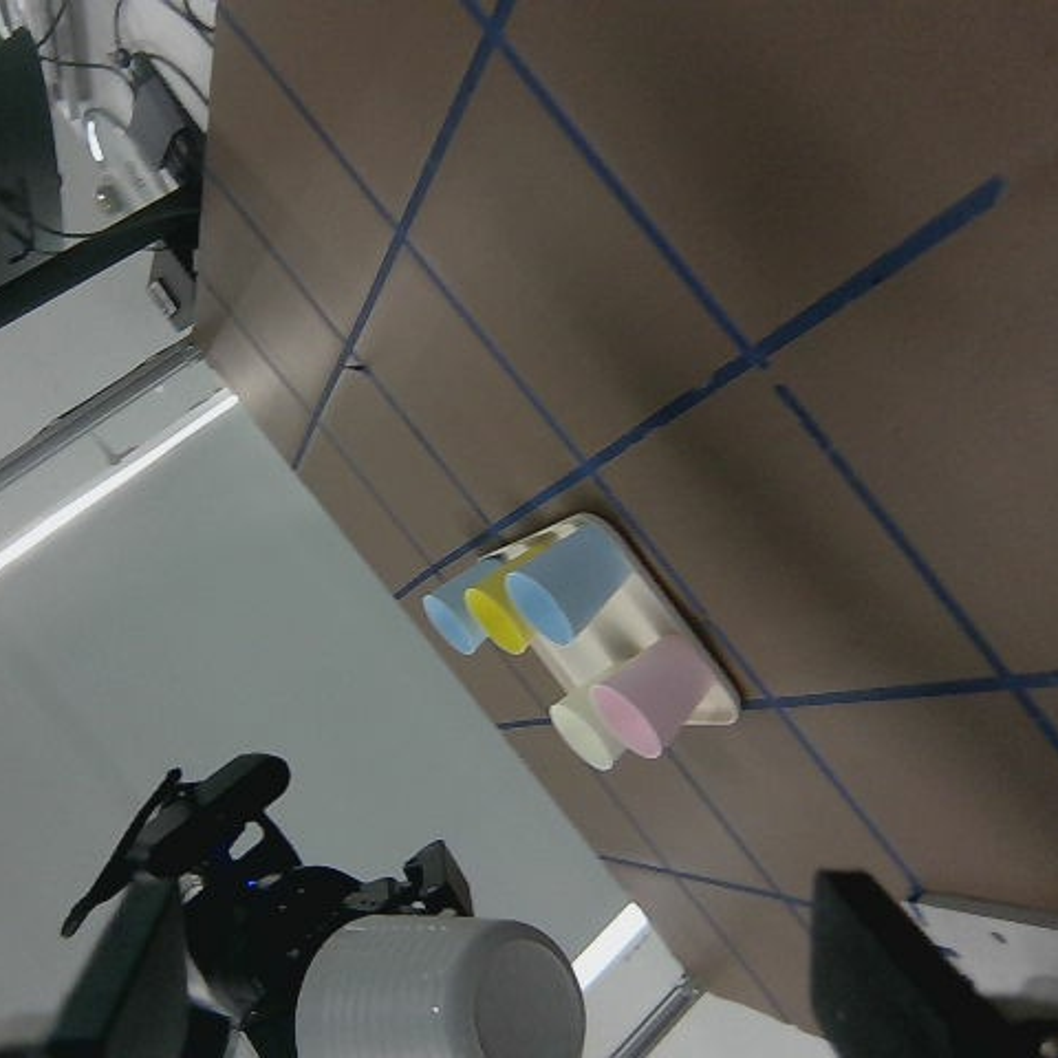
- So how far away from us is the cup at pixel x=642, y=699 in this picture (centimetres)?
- Roughly 82 centimetres
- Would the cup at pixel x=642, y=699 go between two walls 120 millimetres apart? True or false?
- True
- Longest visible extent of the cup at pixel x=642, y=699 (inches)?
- Roughly 4 inches
